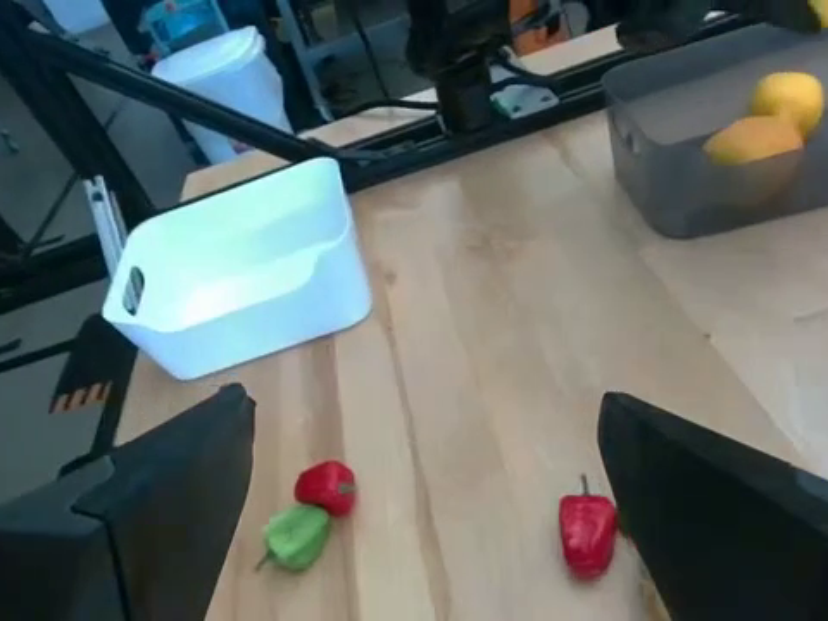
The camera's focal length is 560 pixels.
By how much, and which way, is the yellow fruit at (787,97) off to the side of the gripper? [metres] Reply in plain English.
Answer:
I'd say 0.276 meters to the right.
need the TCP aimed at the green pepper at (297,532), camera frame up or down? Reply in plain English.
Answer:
Nudge it down.
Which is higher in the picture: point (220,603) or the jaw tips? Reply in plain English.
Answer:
The jaw tips are higher in the picture.
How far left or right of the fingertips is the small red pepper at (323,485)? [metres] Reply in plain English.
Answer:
Close to 0.045 meters to the left.
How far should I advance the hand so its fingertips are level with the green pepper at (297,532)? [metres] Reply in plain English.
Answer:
Still 0.149 meters.
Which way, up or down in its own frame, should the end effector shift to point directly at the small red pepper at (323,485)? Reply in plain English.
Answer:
Shift down.
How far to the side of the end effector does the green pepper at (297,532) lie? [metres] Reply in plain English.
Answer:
Just about 0.058 meters to the left.
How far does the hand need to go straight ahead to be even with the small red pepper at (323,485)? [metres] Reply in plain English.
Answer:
About 0.169 meters, forward only.
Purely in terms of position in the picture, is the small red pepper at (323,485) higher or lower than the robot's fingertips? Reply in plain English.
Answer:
In the picture, the small red pepper at (323,485) appears lower than the robot's fingertips.
